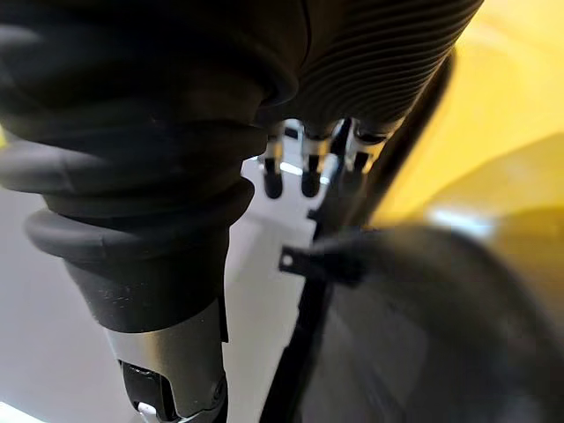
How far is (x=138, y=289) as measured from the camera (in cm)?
6.3

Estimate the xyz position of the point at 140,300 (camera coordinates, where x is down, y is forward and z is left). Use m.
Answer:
(0.019, 0.065, 0.033)

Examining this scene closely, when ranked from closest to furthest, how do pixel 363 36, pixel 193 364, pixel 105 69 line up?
pixel 105 69
pixel 363 36
pixel 193 364

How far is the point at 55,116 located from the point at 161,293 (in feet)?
0.138

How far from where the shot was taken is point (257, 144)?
6.6cm

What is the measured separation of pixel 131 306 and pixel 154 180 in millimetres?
34

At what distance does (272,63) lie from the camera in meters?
0.053

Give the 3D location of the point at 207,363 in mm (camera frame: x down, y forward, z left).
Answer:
(46, 86, 22)

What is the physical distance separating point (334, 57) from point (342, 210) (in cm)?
14.4

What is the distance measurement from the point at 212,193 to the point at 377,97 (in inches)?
2.29

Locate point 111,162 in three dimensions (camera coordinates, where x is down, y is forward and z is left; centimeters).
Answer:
(-1.1, 4.7, 2.9)

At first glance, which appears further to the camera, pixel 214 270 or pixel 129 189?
pixel 214 270

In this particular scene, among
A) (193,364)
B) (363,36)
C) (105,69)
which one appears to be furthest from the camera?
(193,364)

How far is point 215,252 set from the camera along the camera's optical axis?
0.230 feet

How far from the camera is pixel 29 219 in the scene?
2.37 inches

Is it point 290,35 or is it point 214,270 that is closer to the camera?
point 290,35

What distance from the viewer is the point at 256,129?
64mm

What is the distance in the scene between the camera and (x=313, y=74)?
69 mm

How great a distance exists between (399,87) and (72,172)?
84 millimetres

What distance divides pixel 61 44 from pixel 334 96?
0.065 metres

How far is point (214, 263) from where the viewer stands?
0.237 ft

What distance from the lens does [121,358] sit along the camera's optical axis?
7.7 cm
